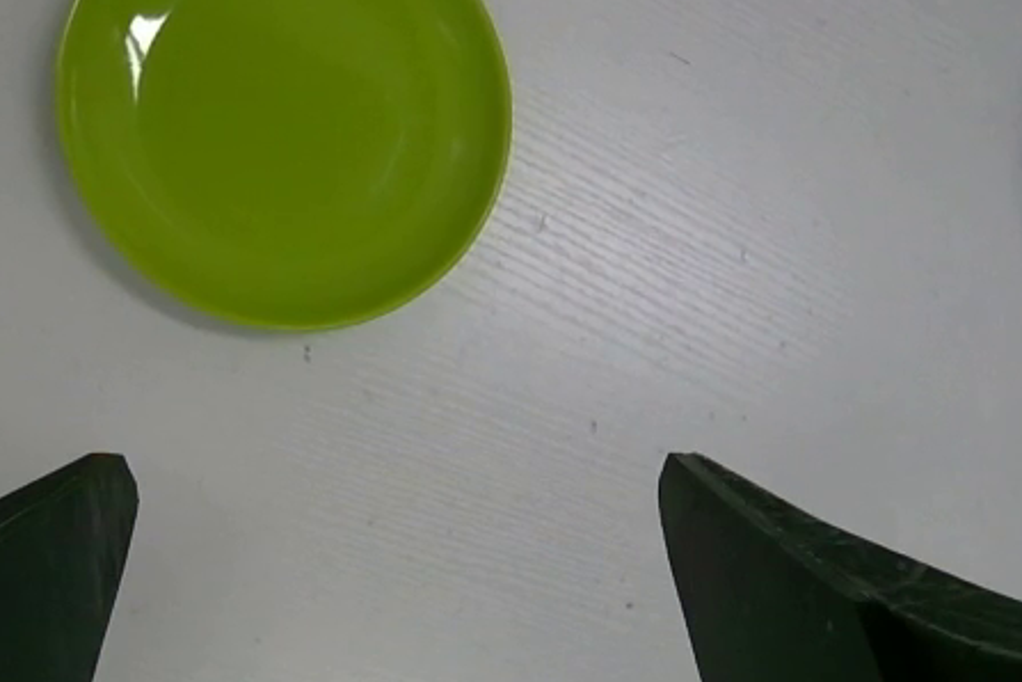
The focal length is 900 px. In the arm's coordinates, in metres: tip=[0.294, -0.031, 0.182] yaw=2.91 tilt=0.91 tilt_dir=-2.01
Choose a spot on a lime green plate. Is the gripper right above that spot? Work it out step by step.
Lime green plate: at (286, 108)
Spot straight below the gripper: (289, 418)
Gap right in the image ≈ -0.001 m
Gap up in the image ≈ 0.106 m
Image right, in the arm's axes = (cos(yaw), sin(yaw)) = (cos(2.91), sin(2.91)) = (-0.973, 0.230)
Image up, in the arm's axes = (-sin(yaw), cos(yaw)) = (-0.230, -0.973)
Move = gap right · image right + gap up · image up = -0.001 · (-0.973, 0.230) + 0.106 · (-0.230, -0.973) = (-0.023, -0.103) m
Target = tip + move = (0.294, -0.031) + (-0.023, -0.103) = (0.271, -0.134) m
Length of the move = √((-0.023)² + (-0.103)²) = 0.106 m
Lined up (within 0.02 m)? 0.106 ≥ 0.02, so no
